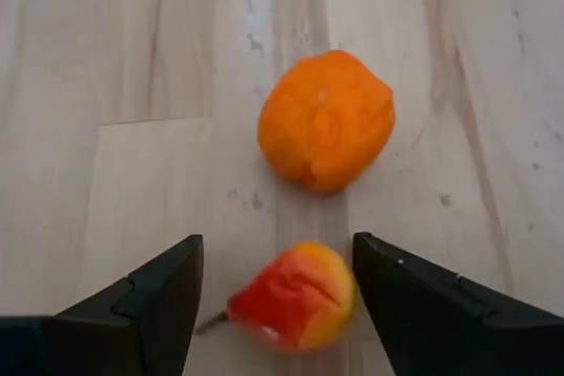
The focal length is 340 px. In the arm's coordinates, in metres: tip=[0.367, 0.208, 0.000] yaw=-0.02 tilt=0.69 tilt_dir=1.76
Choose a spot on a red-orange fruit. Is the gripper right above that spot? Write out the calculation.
Red-orange fruit: pixel (294, 296)
Spot straight below the gripper: (277, 247)
Error right in the picture ≈ 0.005 m
Error up in the picture ≈ -0.015 m
Picture right, in the arm's axes = (cos(yaw), sin(yaw)) = (cos(-0.02), sin(-0.02)) = (1.000, -0.020)
Picture up, in the arm's axes = (-sin(yaw), cos(yaw)) = (0.020, 1.000)
Move = error right × picture right + error up × picture up = 0.005 × (1.000, -0.020) + (-0.015) × (0.020, 1.000) = (0.005, -0.015) m
New position = tip + move = (0.367, 0.208) + (0.005, -0.015) = (0.372, 0.193) m
Length of the move = √(0.005² + (-0.015)²) = 0.016 m
Lined up (within 0.02 m)? 0.016 < 0.02, so yes
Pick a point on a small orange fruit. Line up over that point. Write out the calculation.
Small orange fruit: pixel (327, 118)
Spot straight below the gripper: (277, 247)
Error right in the picture ≈ 0.016 m
Error up in the picture ≈ 0.030 m
Picture right, in the arm's axes = (cos(yaw), sin(yaw)) = (cos(-0.02), sin(-0.02)) = (1.000, -0.020)
Picture up, in the arm's axes = (-sin(yaw), cos(yaw)) = (0.020, 1.000)
Move = error right × picture right + error up × picture up = 0.016 × (1.000, -0.020) + 0.030 × (0.020, 1.000) = (0.017, 0.030) m
New position = tip + move = (0.367, 0.208) + (0.017, 0.030) = (0.384, 0.238) m
Length of the move = √(0.017² + 0.030²) = 0.034 m
Lined up to begin with (within 0.02 m)? 0.034 ≥ 0.02, so no
